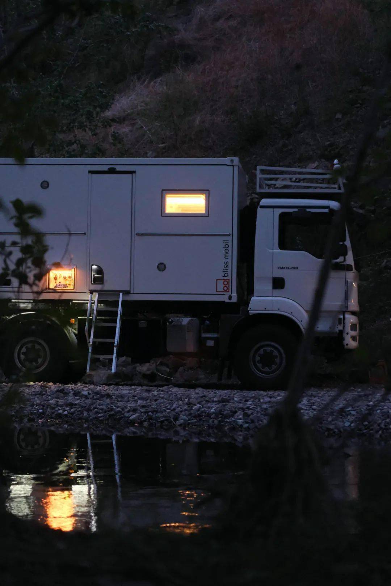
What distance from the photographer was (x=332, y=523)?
774cm

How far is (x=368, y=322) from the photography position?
1540 inches

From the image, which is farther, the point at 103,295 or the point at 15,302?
the point at 103,295

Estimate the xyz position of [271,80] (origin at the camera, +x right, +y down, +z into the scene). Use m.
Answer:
(2.65, -7.37, 58.47)

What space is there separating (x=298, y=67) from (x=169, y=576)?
52.8 metres

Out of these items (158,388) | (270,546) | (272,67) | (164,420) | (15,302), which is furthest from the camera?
(272,67)

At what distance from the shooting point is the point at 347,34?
5950 centimetres

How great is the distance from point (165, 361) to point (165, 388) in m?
5.80

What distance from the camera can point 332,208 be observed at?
2633cm

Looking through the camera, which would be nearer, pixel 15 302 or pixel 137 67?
pixel 15 302

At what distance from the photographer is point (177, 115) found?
5700cm

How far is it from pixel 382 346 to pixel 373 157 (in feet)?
4.62

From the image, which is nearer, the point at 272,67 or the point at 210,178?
the point at 210,178

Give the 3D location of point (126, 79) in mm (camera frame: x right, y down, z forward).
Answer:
(-2735, -8433, 66437)

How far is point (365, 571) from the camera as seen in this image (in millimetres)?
7637

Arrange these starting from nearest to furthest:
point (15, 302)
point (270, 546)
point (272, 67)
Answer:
1. point (270, 546)
2. point (15, 302)
3. point (272, 67)

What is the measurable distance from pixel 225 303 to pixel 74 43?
77.0ft

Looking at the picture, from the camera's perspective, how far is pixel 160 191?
88.9 feet

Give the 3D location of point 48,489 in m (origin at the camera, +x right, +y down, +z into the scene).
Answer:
(-1.10, 1.47, 12.60)

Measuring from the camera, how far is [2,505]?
8164mm

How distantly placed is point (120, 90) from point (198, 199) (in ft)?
126

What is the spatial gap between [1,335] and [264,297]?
17.8 meters

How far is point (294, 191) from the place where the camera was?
2680 cm
